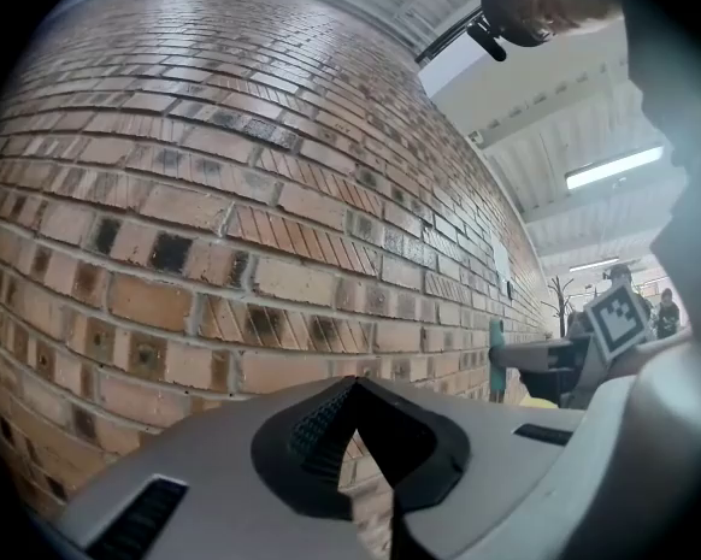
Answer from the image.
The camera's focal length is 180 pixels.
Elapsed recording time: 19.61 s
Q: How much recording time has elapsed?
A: The elapsed recording time is 19.61 s.
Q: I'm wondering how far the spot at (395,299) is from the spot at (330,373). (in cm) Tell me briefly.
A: About 17.0 cm, straight-line.
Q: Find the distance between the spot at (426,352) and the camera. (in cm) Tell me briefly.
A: Depth: 34.5 cm.
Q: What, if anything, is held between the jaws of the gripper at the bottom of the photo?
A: Nothing appears to be held between the jaws, as the brick wall shows through the gap.
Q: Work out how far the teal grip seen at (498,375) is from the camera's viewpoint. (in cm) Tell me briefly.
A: The camera is 18.6 cm from the teal grip seen at (498,375).
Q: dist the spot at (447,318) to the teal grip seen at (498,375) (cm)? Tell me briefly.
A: Somewhere around 22.0 cm.
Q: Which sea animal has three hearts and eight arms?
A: The octopus has three hearts and eight arms.
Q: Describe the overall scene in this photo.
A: A wide-angle, fisheye view looks along a patterned brick wall that fills much of the left side, with a grey gripper with black parts at the bottom. On the right is another device carrying a black-and-white square marker, with people in the background. Above them is a pale ceiling with bright strip lights.
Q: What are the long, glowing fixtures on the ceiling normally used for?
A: Lighting the room
